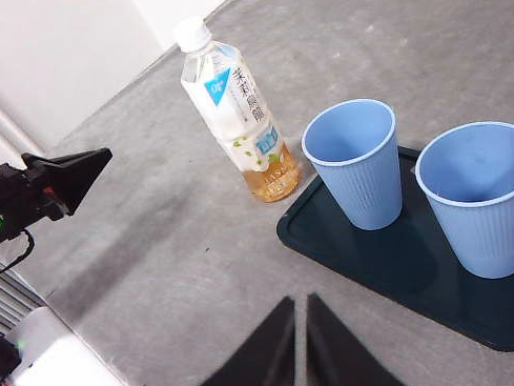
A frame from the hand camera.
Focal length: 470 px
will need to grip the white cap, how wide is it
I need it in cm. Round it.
Somewhere near 3 cm.
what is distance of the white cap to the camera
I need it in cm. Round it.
42 cm.
